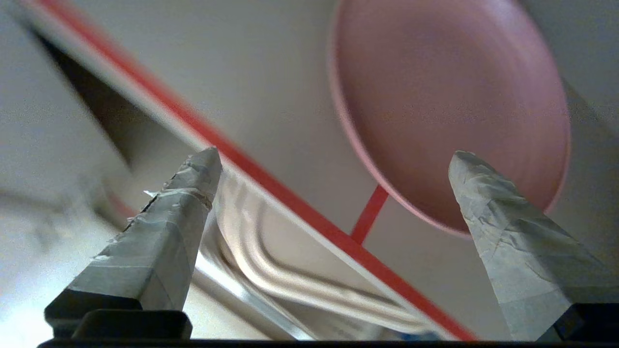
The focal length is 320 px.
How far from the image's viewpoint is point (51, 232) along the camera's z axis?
0.41 metres

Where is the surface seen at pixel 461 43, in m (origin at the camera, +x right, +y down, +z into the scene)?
(0.116, -0.103, 0.240)

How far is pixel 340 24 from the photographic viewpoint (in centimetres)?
18.4

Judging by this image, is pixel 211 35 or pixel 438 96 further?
pixel 438 96

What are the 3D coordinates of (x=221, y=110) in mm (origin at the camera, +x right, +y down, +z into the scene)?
(-47, -36, 169)

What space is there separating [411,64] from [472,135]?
6.7cm

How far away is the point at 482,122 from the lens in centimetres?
23.3

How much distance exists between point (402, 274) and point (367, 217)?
42mm

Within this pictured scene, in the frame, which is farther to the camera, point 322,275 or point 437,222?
point 322,275

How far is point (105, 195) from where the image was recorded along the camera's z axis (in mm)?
479

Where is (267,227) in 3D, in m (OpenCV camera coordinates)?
(-0.036, 0.042, 0.265)

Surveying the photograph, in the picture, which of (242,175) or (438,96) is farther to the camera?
(438,96)

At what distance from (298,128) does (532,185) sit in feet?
0.57

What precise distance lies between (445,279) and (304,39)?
0.18 meters

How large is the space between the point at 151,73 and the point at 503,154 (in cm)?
23.8

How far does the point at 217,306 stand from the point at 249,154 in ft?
1.33

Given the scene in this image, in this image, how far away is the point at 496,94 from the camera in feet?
0.80

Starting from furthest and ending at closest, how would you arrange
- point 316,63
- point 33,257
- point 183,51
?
point 33,257, point 316,63, point 183,51

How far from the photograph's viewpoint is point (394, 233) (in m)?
0.20

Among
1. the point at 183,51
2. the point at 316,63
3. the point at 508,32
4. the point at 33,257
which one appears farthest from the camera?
the point at 33,257

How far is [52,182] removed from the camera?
0.32 meters

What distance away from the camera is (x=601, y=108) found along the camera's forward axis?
30.4 cm

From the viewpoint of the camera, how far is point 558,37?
28.0 centimetres
